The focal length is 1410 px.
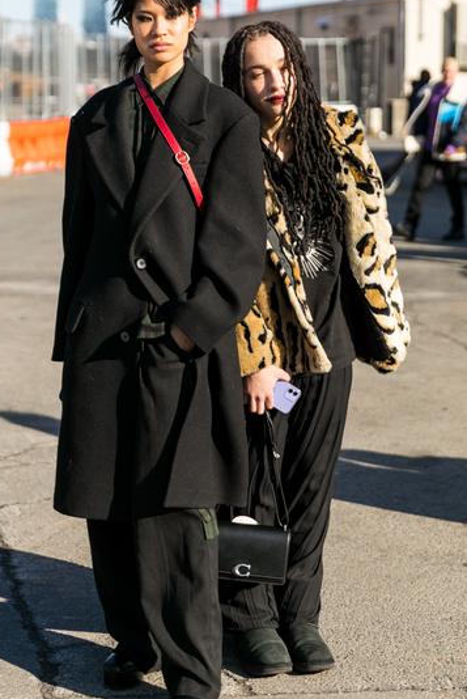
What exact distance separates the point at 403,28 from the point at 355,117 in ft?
126

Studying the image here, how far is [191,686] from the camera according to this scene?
367 centimetres

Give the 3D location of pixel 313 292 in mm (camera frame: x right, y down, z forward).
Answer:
(219, -156, 3885)

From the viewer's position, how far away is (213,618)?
3691 mm

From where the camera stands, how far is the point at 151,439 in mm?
3530

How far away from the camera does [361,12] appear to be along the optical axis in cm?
4301

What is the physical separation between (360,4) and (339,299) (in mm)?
40576

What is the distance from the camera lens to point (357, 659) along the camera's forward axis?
4.17 metres

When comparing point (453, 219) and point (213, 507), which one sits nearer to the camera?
point (213, 507)

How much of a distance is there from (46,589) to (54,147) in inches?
842

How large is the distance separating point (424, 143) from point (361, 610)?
10.6m

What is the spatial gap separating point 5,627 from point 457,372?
456 centimetres

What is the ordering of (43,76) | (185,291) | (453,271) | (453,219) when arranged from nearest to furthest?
1. (185,291)
2. (453,271)
3. (453,219)
4. (43,76)

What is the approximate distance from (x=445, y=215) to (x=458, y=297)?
21.8 ft

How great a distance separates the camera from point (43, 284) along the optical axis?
11.5m

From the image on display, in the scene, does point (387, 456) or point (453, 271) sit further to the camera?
point (453, 271)

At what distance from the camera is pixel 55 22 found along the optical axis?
27328mm

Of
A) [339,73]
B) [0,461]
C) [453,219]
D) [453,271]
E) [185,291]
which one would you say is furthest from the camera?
[339,73]

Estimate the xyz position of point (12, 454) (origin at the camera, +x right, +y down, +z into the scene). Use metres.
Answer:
(-1.02, 0.49, 6.55)

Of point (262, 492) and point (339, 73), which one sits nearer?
point (262, 492)

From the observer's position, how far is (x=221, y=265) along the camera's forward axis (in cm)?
348

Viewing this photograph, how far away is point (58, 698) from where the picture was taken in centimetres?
386

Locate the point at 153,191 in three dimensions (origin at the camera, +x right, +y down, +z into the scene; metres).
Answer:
(-0.19, -0.38, 3.44)
